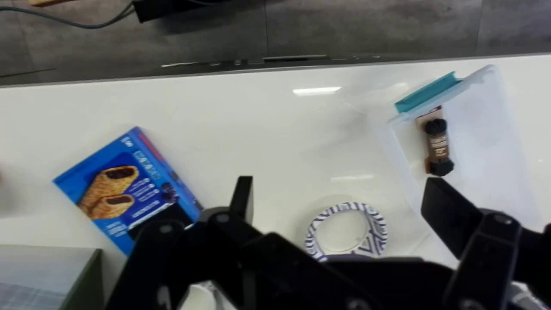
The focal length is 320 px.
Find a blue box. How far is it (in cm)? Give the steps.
Location: (123, 185)
Edge pixels: (95, 224), (168, 165)
Apparent span = sqrt((168 - 95)^2 + (224 - 165)^2) = 94 px
Actual span ≈ 14.5 cm
Distance from the camera = focal length * actual span / apparent span = 320 * 14.5 / 94 = 49.4 cm
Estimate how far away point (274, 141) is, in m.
0.525
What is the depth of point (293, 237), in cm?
59.5
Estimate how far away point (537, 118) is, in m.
0.558
